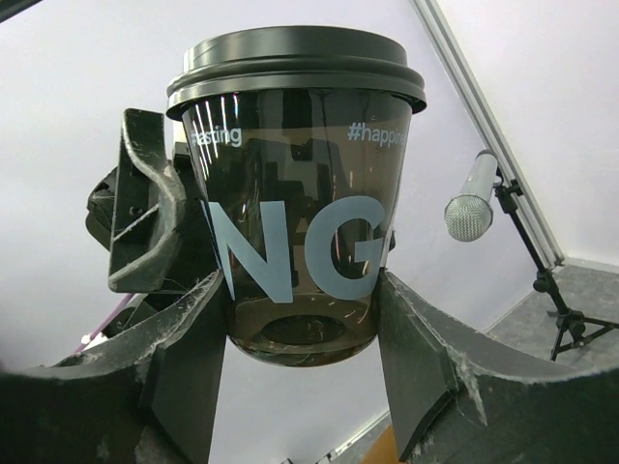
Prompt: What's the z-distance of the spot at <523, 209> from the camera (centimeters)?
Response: about 90.1 centimeters

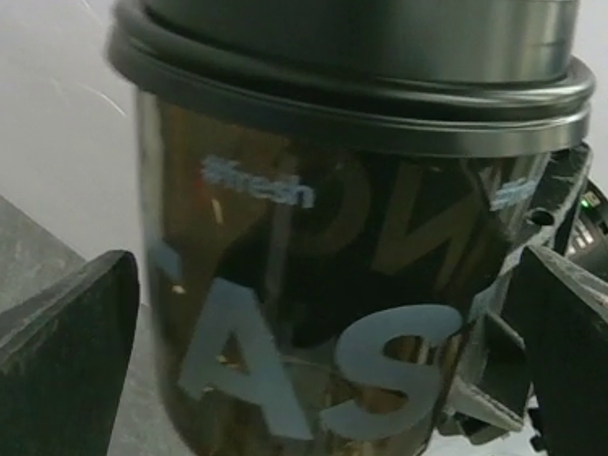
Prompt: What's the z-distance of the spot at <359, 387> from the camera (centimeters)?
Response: about 12.6 centimeters

